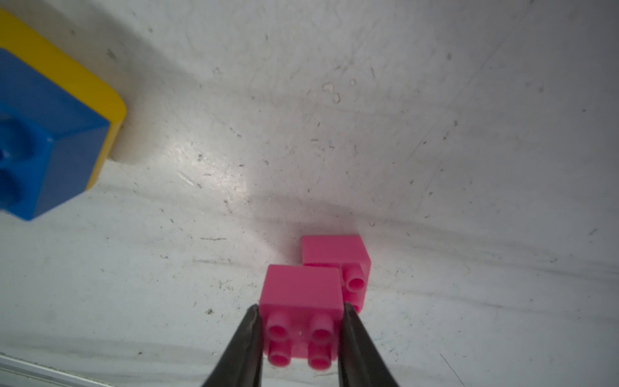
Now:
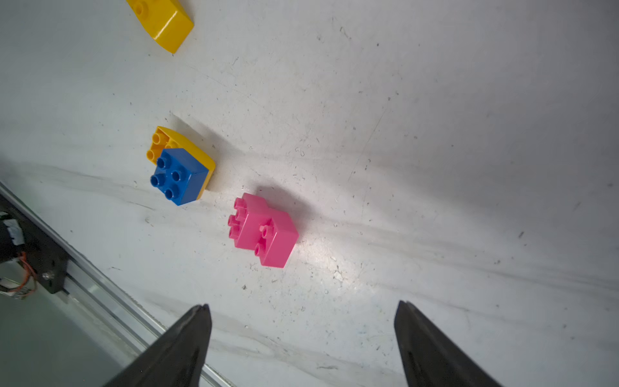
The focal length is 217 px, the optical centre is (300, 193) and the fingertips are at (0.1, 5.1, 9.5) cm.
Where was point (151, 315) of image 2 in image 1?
[31, 362]
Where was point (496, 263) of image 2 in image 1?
[552, 262]
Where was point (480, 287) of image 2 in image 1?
[524, 285]
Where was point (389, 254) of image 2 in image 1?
[437, 259]
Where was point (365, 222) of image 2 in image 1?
[419, 219]
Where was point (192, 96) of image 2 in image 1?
out of view
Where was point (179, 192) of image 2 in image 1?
[21, 188]
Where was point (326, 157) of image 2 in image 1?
[381, 111]
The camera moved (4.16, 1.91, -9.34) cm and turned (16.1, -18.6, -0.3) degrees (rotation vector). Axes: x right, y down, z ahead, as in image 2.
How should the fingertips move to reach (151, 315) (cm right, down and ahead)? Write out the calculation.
In image 1: (31, 362)
Lens distortion: small
With the camera's turn undone = (31, 362) rotated by (-16.1, 18.6, 0.3) degrees = (121, 406)
Disparity in y = 406 - 315 = 91 px
Pixels from centre = 406 - 193 = 213 px
Depth = (focal length · move down - pixels from centre · move ahead) / disparity = (217 · 1.91 - 213 · (-9.34)) / 91 = (414.47 - (-1989.42)) / 91 = 2403.89 / 91 = 26.4 cm
Right of the camera ≈ -18.2 cm
Down from the camera ≈ 13.9 cm
From the fingertips = (right, down, depth) - fingertips = (-18.2, 13.9, 26.4) - (0.1, 5.1, 9.5) = (-18.3, 8.8, 16.9) cm
Between the fingers? no
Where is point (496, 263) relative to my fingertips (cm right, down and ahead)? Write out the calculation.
In image 1: (552, 262)
Lens distortion: small
With the camera's turn undone = (552, 262) rotated by (-16.1, 18.6, 0.3) degrees = (965, 446)
Disparity in x = 965 - 496 = 469 px
Pixels from centre = 965 - 300 = 665 px
Depth = (focal length · move right - pixels from centre · move ahead) / disparity = (217 · 4.16 - 665 · (-9.34)) / 469 = (902.72 - (-6211.1)) / 469 = 7113.82 / 469 = 15.2 cm
Right of the camera ≈ 13.8 cm
Down from the camera ≈ 4.6 cm
From the fingertips = (right, down, depth) - fingertips = (13.8, 4.6, 15.2) - (0.1, 5.1, 9.5) = (13.7, -0.5, 5.7) cm
Between the fingers? no
